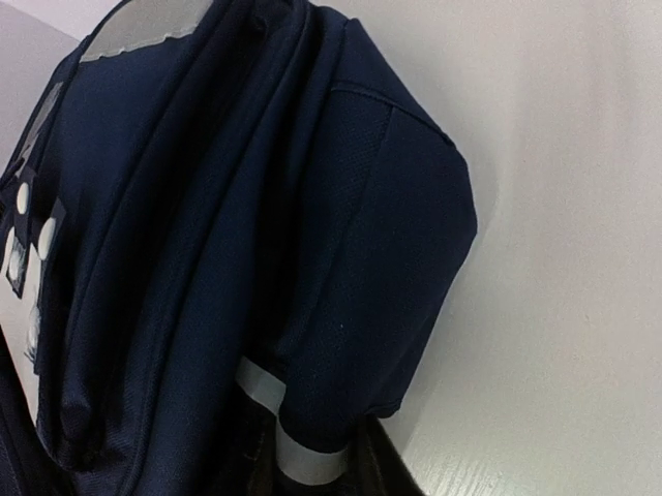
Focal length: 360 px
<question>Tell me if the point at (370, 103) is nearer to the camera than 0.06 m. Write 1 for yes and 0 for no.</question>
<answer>0</answer>
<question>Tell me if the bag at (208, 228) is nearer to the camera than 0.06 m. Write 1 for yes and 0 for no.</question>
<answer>0</answer>
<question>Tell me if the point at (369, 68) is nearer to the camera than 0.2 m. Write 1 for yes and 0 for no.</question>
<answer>1</answer>
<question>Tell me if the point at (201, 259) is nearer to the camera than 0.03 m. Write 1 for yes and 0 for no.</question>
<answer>0</answer>
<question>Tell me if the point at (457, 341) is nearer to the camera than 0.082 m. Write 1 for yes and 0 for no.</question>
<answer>0</answer>
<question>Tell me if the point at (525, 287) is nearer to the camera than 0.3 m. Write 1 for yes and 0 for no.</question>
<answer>1</answer>
